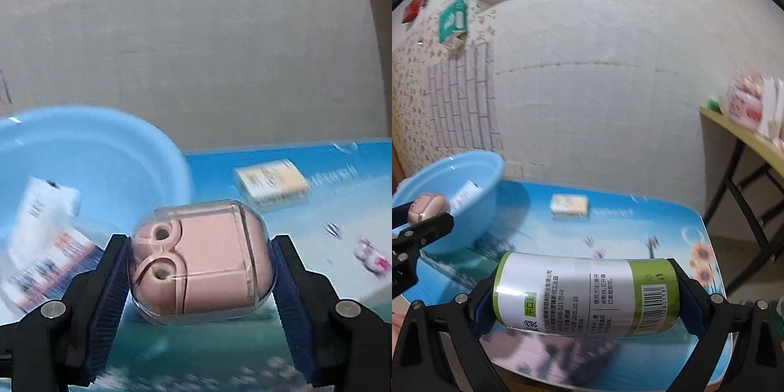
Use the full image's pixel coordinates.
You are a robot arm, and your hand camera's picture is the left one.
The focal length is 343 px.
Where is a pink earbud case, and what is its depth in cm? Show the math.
Pixel: (202, 260)
Opposite edges: (130, 272), (270, 251)
Size in the image = √((270 − 130)² + (272 − 251)²) = 142 px
True size ≈ 4.4 cm
Distance = focal length × true size ÷ size in the image = 343 × 4.4 ÷ 142 = 10.6 cm
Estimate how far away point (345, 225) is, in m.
0.31
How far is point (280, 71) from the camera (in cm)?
81.6
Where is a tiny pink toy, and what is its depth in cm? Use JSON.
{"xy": [372, 261], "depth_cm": 25.7}
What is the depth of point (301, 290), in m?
0.08
